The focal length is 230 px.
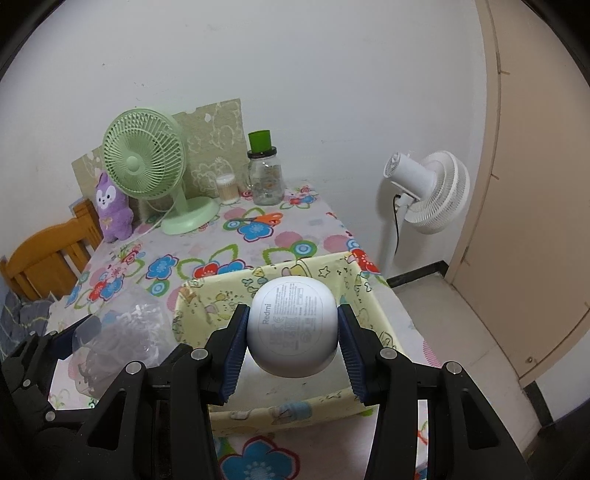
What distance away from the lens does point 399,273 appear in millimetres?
1176

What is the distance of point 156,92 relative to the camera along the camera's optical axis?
1.387 ft

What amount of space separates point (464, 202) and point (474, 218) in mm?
587

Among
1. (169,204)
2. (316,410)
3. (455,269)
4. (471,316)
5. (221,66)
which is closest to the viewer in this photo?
(316,410)

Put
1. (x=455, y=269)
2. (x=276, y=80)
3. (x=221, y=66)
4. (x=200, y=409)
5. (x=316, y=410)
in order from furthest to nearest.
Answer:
(x=455, y=269) → (x=276, y=80) → (x=221, y=66) → (x=316, y=410) → (x=200, y=409)

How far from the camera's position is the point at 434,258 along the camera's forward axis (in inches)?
46.40

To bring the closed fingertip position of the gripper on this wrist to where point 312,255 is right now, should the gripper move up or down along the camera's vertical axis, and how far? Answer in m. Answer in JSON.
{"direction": "up", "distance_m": 0.032}

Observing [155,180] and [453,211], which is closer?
[155,180]

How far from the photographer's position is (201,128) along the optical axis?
0.532 m

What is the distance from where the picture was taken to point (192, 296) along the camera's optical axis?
9.14 inches

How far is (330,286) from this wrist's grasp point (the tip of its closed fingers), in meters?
0.148

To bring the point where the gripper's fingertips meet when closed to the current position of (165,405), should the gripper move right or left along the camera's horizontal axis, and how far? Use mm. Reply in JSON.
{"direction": "left", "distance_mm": 51}

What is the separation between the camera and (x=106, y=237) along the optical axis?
0.521 metres

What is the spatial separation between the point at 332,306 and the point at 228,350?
2.17 inches

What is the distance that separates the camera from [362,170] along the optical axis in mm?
727

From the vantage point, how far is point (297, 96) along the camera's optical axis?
0.538 m

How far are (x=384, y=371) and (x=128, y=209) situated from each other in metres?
0.710

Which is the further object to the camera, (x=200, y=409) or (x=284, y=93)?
(x=284, y=93)

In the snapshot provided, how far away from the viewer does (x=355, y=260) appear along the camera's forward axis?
0.242 meters

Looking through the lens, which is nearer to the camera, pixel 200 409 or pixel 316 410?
pixel 200 409

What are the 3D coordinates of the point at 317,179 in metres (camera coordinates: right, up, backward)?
(0.078, 0.239, -0.713)

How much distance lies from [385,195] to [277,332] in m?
0.839

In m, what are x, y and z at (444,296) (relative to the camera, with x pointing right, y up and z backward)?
(0.899, -0.260, -1.120)

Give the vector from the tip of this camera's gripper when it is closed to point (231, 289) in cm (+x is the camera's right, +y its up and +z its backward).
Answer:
(-7.1, -0.4, -11.6)

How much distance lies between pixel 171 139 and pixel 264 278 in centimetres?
33.9

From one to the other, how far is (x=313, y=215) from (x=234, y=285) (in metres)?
0.314

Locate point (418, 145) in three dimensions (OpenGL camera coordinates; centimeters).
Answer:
(47.8, 41.1, -70.2)
